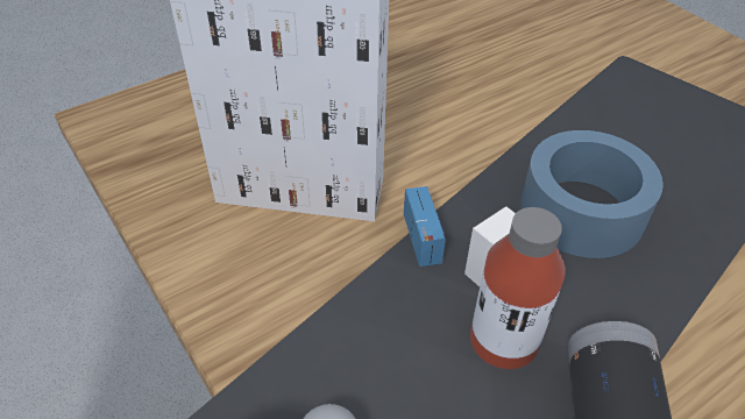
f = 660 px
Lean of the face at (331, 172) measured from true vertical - 0°
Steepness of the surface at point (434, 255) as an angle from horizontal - 90°
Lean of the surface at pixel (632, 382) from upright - 89°
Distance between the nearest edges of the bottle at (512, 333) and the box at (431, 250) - 0.06m
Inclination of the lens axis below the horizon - 46°
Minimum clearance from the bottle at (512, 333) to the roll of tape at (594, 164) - 0.08m
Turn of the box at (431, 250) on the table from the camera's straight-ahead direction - 12°
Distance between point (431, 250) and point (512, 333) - 0.11m
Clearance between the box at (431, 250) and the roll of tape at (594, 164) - 0.08m
